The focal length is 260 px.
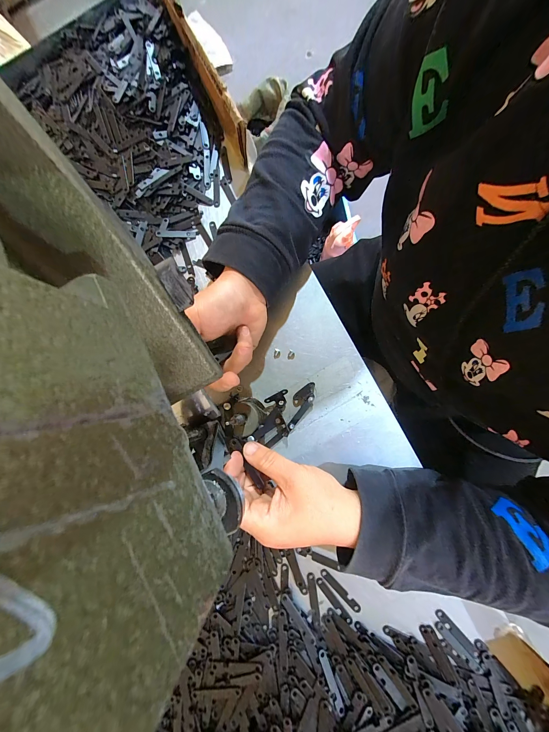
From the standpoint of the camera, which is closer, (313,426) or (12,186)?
(12,186)

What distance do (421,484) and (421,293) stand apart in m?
0.192

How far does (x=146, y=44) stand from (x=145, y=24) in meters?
0.032

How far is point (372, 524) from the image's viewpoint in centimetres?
21.1

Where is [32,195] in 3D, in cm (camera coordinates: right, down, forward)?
(-7.7, -5.4, 8.4)

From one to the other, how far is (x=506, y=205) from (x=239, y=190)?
0.289m

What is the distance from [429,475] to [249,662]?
26.5cm

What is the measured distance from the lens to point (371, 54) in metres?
0.210

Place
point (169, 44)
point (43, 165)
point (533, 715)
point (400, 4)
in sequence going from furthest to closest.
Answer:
point (169, 44)
point (533, 715)
point (400, 4)
point (43, 165)

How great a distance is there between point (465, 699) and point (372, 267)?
53.6cm

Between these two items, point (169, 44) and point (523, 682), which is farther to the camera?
point (169, 44)

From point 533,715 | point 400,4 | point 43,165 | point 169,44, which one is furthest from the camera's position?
point 169,44

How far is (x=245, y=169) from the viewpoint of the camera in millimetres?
346

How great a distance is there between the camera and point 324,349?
0.307m

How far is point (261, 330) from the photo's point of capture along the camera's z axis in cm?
27.4

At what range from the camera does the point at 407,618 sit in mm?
269

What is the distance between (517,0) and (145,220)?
367mm

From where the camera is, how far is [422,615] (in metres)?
0.267

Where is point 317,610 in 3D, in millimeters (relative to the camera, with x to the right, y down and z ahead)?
(46, 259, 279)

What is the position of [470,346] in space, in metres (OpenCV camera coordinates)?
(0.194, -0.019, 0.260)

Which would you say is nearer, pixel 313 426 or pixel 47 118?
pixel 313 426

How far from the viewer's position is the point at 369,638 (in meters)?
0.267

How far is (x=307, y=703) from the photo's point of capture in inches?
10.02
